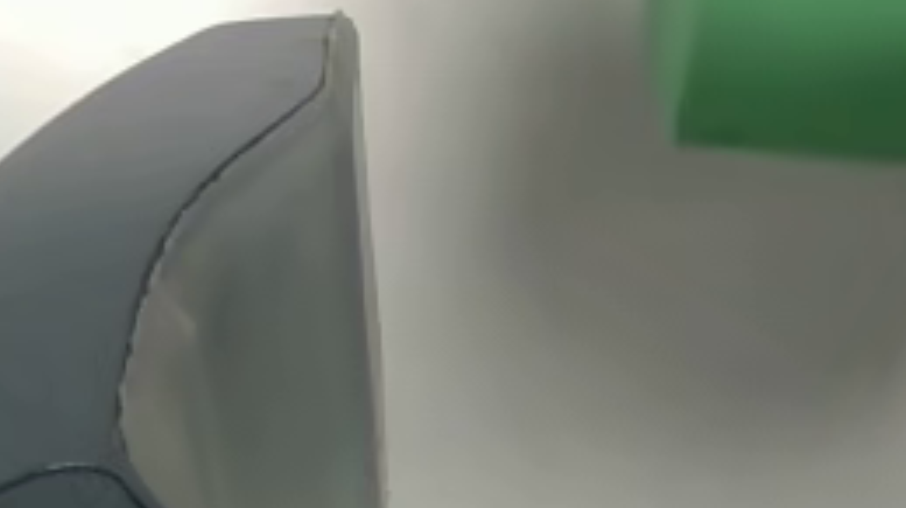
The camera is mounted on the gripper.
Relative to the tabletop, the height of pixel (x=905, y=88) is 41mm.
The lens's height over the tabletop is 210mm.
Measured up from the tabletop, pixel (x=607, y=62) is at 0mm.
